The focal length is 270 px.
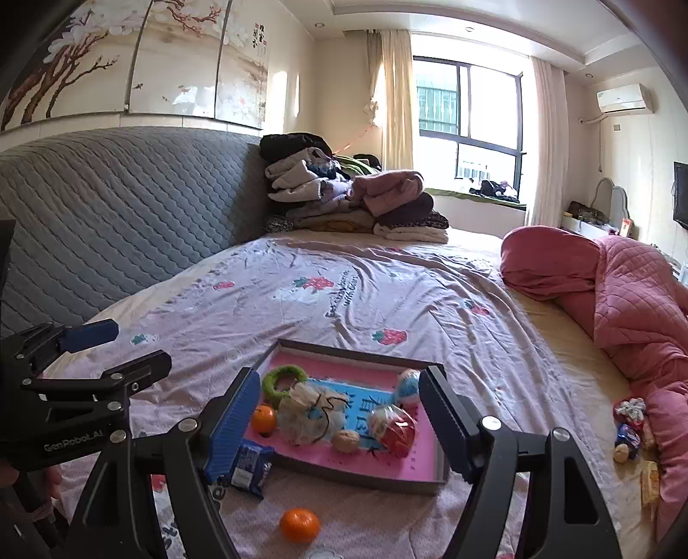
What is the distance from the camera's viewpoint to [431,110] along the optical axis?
264.8 centimetres

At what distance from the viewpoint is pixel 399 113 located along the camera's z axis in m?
2.12

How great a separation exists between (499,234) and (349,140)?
76.92 inches

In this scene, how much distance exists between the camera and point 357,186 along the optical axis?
129.5 centimetres

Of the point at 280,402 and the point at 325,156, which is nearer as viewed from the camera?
the point at 280,402

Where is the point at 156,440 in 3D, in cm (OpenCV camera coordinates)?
(-6.1, 4.6, 6.2)

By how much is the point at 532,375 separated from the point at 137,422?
0.69m

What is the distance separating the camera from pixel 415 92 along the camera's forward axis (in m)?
2.01

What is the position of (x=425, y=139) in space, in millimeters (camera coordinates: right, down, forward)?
(1094, -2092, 2837)

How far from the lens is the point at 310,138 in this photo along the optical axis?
134.3 centimetres

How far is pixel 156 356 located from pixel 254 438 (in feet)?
0.74

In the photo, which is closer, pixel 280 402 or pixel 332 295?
pixel 280 402

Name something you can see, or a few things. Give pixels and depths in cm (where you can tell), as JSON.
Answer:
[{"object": "blue snack packet", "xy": [252, 467], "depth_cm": 23.8}, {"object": "red ball", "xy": [396, 430], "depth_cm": 28.0}, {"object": "blue-white ball", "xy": [409, 385], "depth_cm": 34.0}, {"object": "shallow tray", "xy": [358, 367], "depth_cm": 45.1}, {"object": "green ring", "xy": [282, 381]}]

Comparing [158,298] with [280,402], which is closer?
[280,402]

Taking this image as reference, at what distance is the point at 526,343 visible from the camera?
0.47 meters

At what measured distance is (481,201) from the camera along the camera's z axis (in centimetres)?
245.7

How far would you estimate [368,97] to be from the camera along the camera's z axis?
2183 millimetres

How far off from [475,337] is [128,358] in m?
0.73
